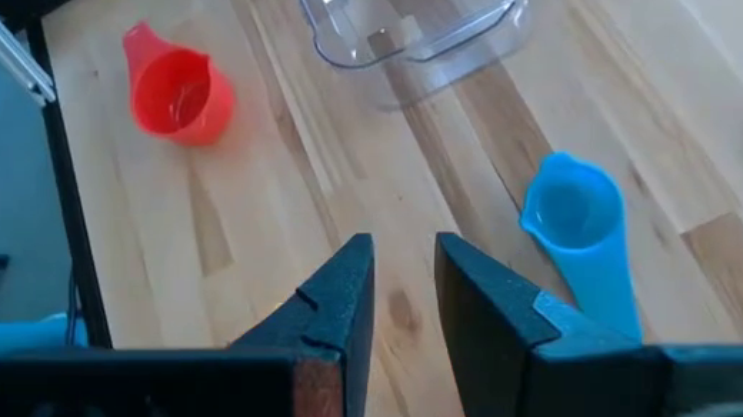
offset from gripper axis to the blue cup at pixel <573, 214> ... right 0.133 m, then down 0.083 m
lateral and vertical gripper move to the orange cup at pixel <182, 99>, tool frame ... left 0.185 m, then down 0.032 m
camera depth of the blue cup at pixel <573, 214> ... 0.319 m
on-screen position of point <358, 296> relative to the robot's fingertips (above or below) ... below
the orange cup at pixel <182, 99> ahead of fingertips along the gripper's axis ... 0.338 m
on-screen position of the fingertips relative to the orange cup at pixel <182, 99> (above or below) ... below
